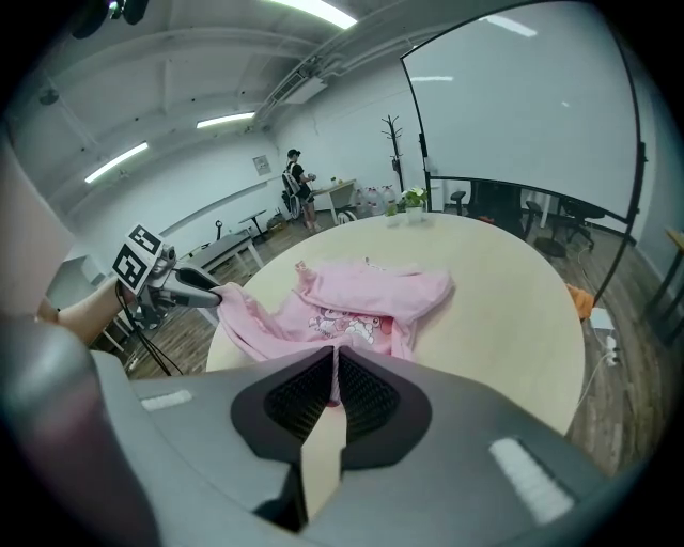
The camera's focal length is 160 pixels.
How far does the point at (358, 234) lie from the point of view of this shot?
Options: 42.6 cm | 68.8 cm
68.8 cm
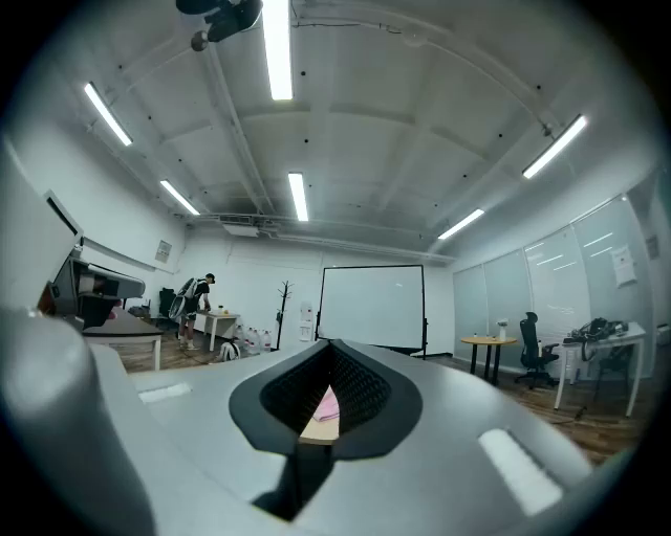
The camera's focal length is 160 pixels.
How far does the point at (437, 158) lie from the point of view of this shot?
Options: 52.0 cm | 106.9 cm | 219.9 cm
219.9 cm
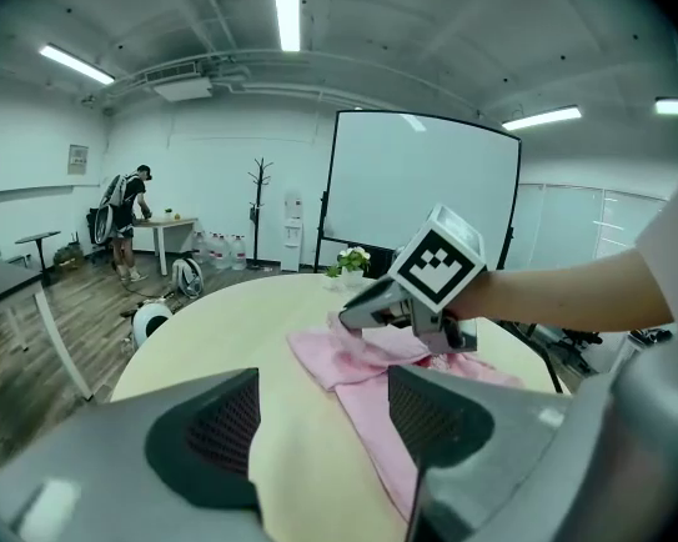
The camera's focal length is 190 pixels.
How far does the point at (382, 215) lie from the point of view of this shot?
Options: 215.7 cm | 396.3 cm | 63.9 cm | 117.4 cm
117.4 cm
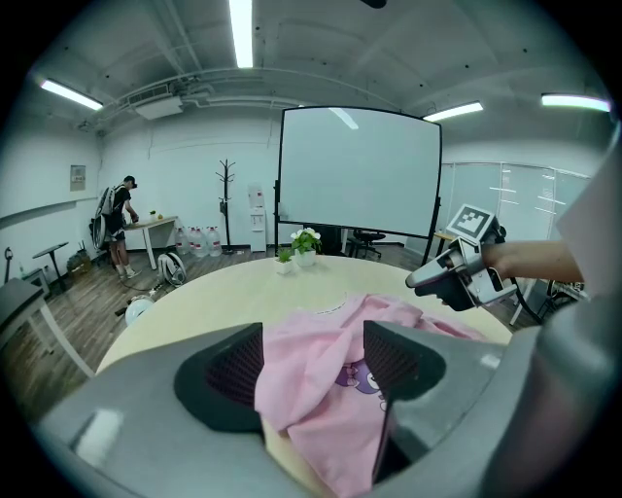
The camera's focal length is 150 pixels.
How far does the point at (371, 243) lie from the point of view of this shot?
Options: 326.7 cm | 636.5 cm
326.7 cm
